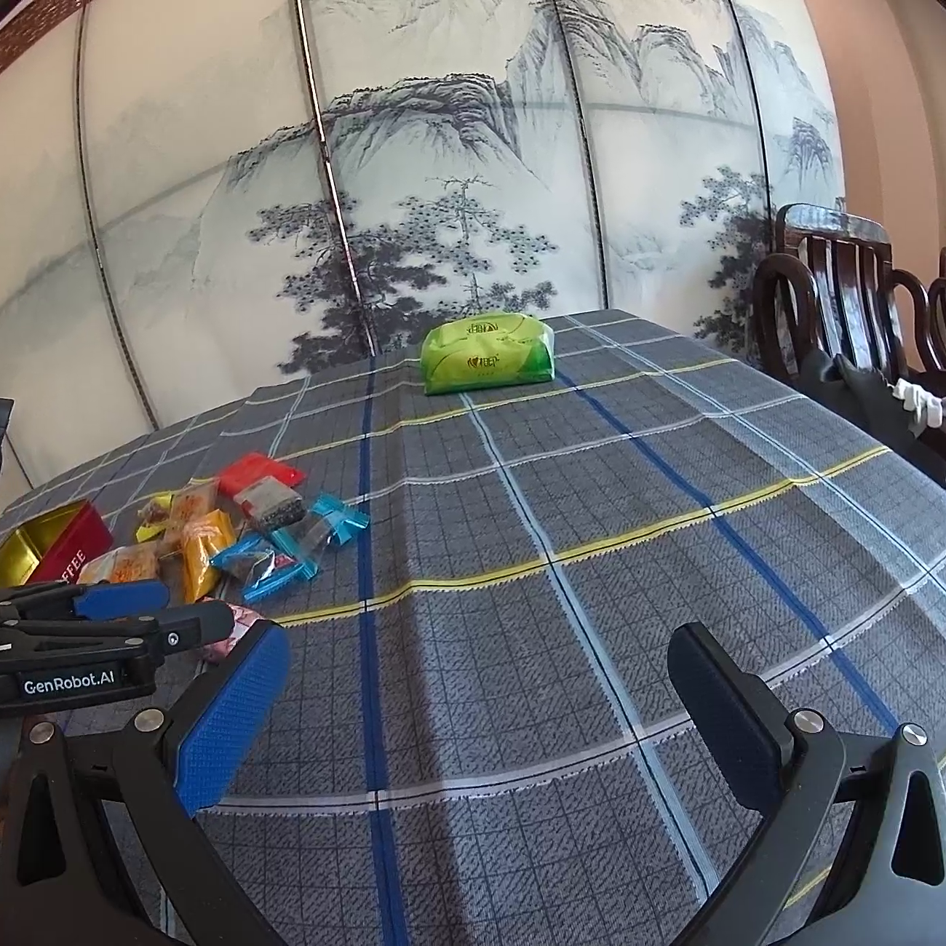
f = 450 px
Query: How much does the green pack measure along its longest side?
Result: 5.4 in.
